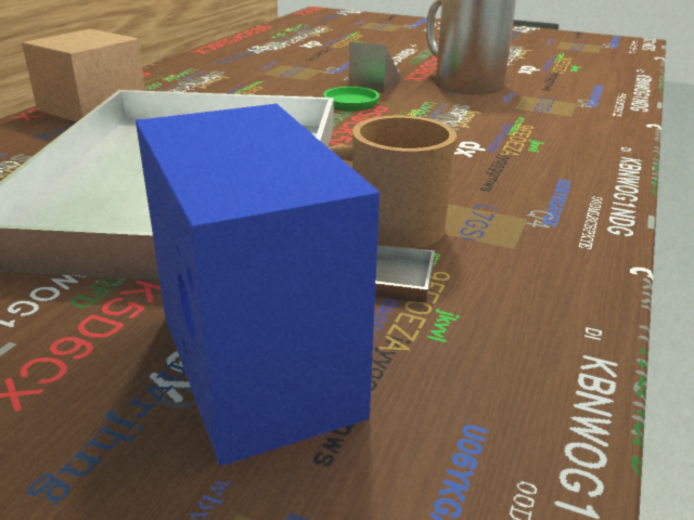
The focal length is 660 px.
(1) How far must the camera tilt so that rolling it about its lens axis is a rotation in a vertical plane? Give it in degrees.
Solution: 31 deg
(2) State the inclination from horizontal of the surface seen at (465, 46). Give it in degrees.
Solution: 90 deg
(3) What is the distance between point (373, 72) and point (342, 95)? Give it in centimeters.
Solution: 4.9 cm
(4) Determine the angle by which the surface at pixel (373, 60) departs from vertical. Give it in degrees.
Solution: 0 deg
